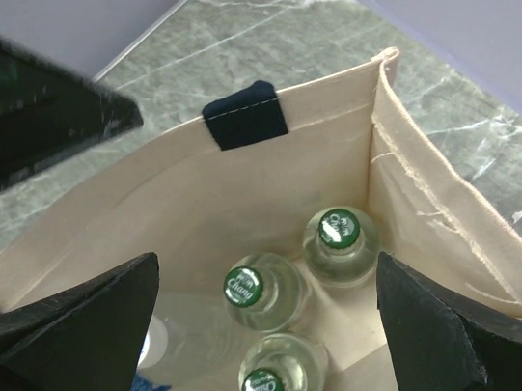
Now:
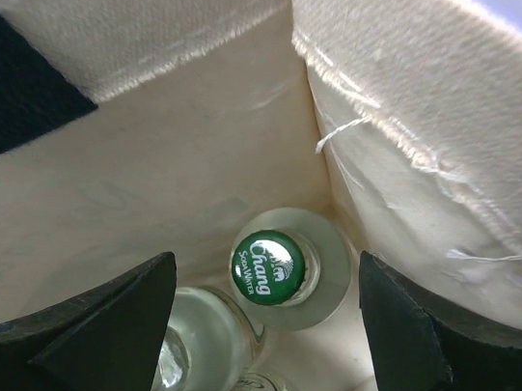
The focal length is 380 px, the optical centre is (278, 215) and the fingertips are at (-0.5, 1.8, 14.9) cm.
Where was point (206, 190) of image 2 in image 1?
[304, 182]
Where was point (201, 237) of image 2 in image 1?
[286, 216]
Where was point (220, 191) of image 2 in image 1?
[310, 185]
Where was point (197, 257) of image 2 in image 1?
[277, 233]
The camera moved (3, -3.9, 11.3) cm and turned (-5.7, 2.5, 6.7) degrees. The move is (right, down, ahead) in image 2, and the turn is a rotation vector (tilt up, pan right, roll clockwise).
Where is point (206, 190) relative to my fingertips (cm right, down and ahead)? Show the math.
Match in image 1: (304, 182)
Lens distortion: small
Without the rotation = (304, 182) rotated by (5.7, -2.5, -6.7) degrees = (281, 142)
Disparity in x = 281 - 206 = 75 px
Pixels from centre = 281 - 278 = 3 px
Depth = (focal length * move right - pixels from centre * move ahead) / disparity = (380 * 3 - 3 * 11.3) / 75 = (1140 - 33.9) / 75 = 1106.1 / 75 = 14.7 cm
Right of the camera = (x - centre x) * depth / focal length = (206 - 278) * 14.7 / 380 = -2.8 cm
Down from the camera = (y - centre y) * depth / focal length = (190 - 215) * 14.7 / 380 = -1.0 cm
Offset = (right, down, depth) - fingertips = (-2.8, -1.0, 14.7) - (-0.5, 1.8, 14.9) = (-2.3, -2.8, -0.2) cm
Is that point where the fingertips would close? no
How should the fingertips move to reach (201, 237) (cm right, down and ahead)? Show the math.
Match in image 1: (286, 216)
Lens distortion: small
Without the rotation = (286, 216) rotated by (5.7, -2.5, -6.7) degrees = (267, 178)
Disparity in x = 267 - 201 = 66 px
Pixels from centre = 267 - 278 = -11 px
Depth = (focal length * move right - pixels from centre * move ahead) / disparity = (380 * 3 - (-11) * 11.3) / 66 = (1140 - (-124.3)) / 66 = 1264.3 / 66 = 19.2 cm
Right of the camera = (x - centre x) * depth / focal length = (201 - 278) * 19.2 / 380 = -3.9 cm
Down from the camera = (y - centre y) * depth / focal length = (237 - 215) * 19.2 / 380 = 1.1 cm
Offset = (right, down, depth) - fingertips = (-3.9, 1.1, 19.2) - (-0.5, 1.8, 14.9) = (-3.4, -0.7, 4.3) cm
Is that point where the fingertips would close? no
